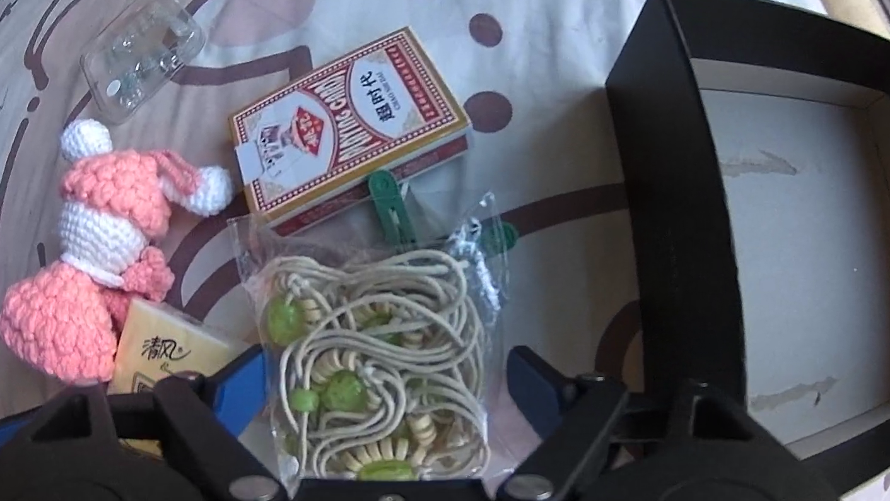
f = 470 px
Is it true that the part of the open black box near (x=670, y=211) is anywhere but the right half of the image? no
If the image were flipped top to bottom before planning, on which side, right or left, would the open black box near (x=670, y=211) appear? right
